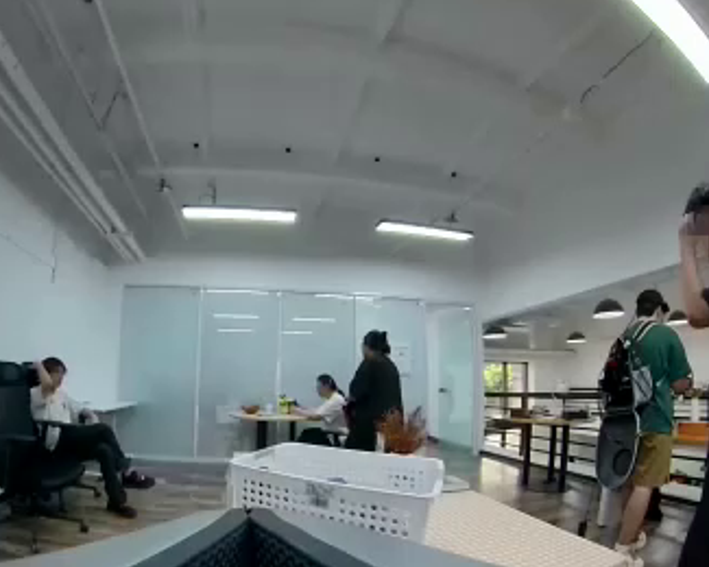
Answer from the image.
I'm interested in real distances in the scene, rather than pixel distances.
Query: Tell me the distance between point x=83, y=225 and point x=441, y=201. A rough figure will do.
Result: 4.6 metres
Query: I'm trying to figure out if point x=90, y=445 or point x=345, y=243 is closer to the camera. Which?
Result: point x=90, y=445
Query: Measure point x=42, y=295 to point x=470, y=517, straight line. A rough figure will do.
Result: 3.5 metres
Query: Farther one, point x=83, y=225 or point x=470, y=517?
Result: point x=83, y=225
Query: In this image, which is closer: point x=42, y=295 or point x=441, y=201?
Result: point x=42, y=295
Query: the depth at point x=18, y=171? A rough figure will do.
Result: 1.8 metres
